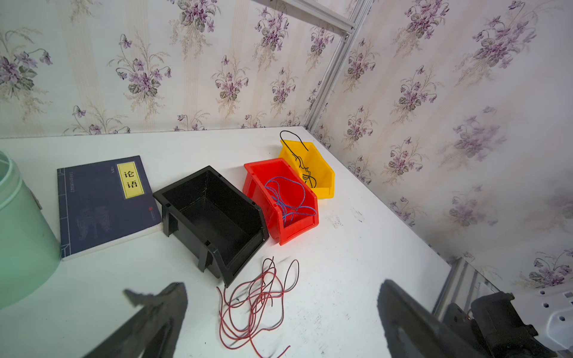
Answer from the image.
Rotate the picture 90 degrees anticlockwise: which edge, bottom or top, is the dark blue book now closer to? Bottom
If the camera pans right, will the dark blue book drift toward the middle of the frame? No
